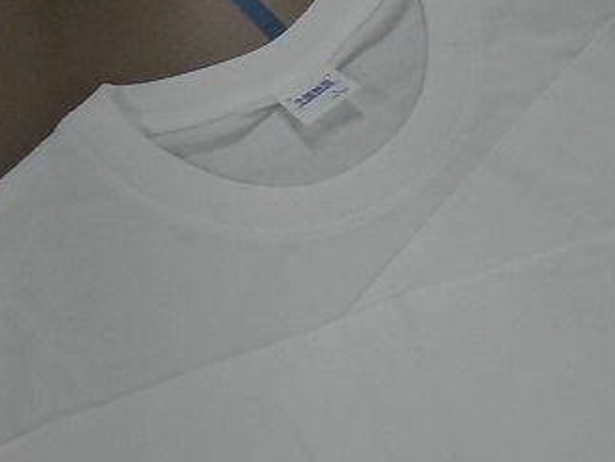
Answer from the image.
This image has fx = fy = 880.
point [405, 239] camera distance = 0.362 meters.
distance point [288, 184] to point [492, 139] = 0.091 meters.
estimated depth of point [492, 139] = 0.381 meters.
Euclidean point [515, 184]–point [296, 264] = 0.100 meters.
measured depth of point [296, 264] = 0.360 meters.
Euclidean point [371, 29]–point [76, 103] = 0.134 meters.
